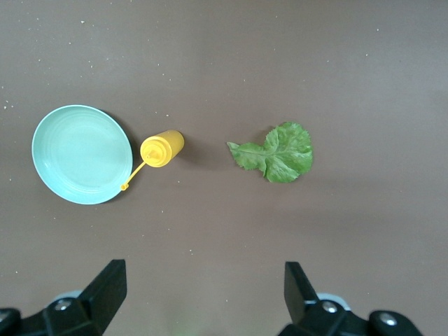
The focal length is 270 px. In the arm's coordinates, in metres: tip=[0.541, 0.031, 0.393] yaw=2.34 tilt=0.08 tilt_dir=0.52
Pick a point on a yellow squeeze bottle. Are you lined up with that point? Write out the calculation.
Yellow squeeze bottle: at (159, 148)
Spot straight below the gripper: (222, 160)
Gap right in the picture ~ -0.088 m
Gap up in the picture ~ 0.045 m
Picture right, in the arm's axes = (cos(yaw), sin(yaw)) = (cos(2.34), sin(2.34)) = (-0.696, 0.718)
Picture up, in the arm's axes = (-sin(yaw), cos(yaw)) = (-0.718, -0.696)
Move = gap right * picture right + gap up * picture up = -0.088 * (-0.696, 0.718) + 0.045 * (-0.718, -0.696) = (0.029, -0.095) m
New position = tip + move = (0.541, 0.031) + (0.029, -0.095) = (0.570, -0.064) m
Length of the move = sqrt(0.029**2 + (-0.095)**2) = 0.099 m
Lined up (within 0.02 m)? 0.099 >= 0.02, so no
